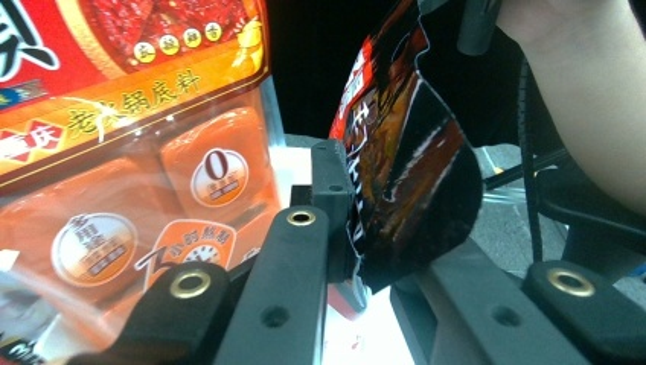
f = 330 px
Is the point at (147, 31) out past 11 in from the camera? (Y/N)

N.

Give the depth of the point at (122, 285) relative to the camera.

Approximately 6.6 in.

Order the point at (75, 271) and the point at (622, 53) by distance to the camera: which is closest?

The point at (75, 271) is closest.

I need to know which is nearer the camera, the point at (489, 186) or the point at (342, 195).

The point at (342, 195).

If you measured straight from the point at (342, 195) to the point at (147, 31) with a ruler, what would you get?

It comes to 4.8 in.

